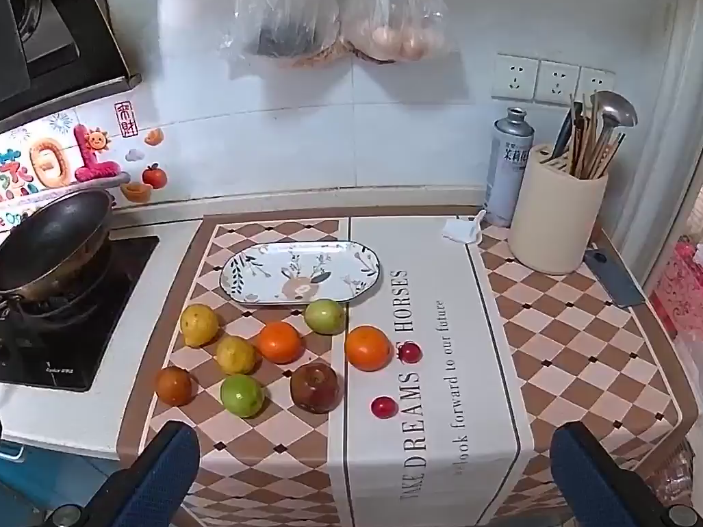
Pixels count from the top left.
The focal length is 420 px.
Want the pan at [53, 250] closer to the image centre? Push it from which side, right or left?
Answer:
left
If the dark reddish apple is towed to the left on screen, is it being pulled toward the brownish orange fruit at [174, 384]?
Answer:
yes
